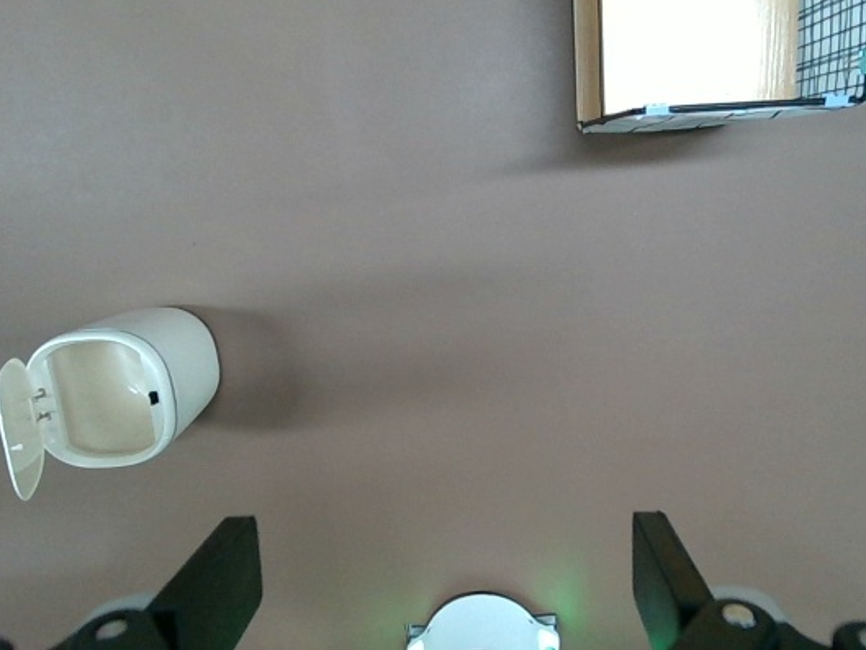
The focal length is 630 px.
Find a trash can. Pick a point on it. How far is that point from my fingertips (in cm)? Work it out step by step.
Where the fingertips would meet: pixel (452, 507), depth ≈ 15.5 cm
Trash can: pixel (108, 392), depth ≈ 58.7 cm
Forward = object depth - fingertip depth = 58.7 - 15.5 = 43.2 cm
Right of the fingertips ≈ -35.0 cm
Down from the fingertips ≈ 4.2 cm
Total distance = √(forward² + right² + down²) = √(43.2² + (-35.0)² + 4.2²) = 55.8 cm
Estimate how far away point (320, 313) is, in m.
0.70
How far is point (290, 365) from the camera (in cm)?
71.1
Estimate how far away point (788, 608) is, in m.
0.78
